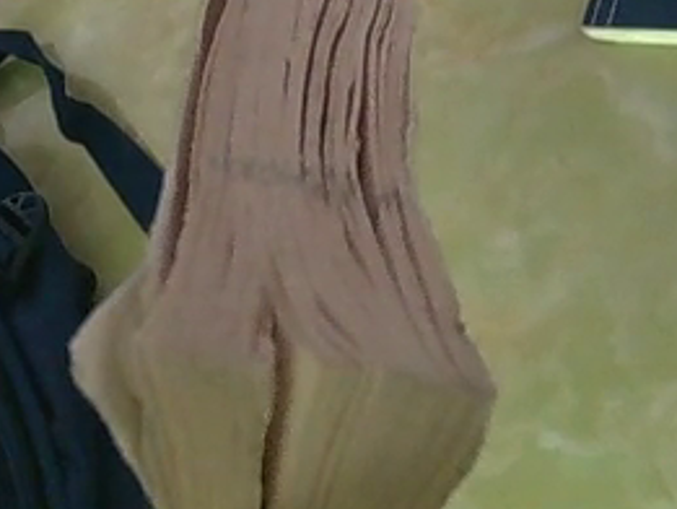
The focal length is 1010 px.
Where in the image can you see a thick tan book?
(294, 216)

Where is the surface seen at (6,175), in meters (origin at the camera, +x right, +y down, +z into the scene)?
(-0.160, -0.038, 0.472)

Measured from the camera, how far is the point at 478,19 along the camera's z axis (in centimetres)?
35.3

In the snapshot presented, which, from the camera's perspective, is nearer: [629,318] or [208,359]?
[208,359]

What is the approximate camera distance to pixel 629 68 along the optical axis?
31.2 centimetres

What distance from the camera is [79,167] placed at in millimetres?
478

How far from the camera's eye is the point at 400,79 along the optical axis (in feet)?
0.25

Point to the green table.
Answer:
(647, 242)

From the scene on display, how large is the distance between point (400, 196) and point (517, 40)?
0.28 m

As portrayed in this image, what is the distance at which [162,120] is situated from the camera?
449 mm

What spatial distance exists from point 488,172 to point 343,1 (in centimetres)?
25.9

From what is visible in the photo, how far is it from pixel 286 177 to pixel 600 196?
251 millimetres

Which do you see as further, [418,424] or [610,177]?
[610,177]

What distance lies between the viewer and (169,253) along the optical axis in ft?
0.21

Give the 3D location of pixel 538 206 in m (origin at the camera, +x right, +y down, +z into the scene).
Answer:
(0.061, -0.015, 0.318)

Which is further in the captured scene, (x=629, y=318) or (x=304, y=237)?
(x=629, y=318)

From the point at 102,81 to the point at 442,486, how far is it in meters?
0.45

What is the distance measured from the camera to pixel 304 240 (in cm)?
6.5

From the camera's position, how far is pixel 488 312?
31.9cm
